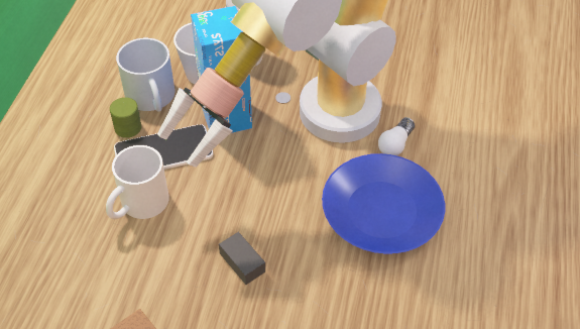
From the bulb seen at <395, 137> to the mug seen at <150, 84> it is 0.40 meters.
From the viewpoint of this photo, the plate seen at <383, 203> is 1.21 meters away.
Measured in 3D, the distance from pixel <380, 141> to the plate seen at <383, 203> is 0.10 meters.
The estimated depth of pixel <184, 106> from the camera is 1.09 meters.
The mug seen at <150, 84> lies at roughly 1.26 meters from the camera.
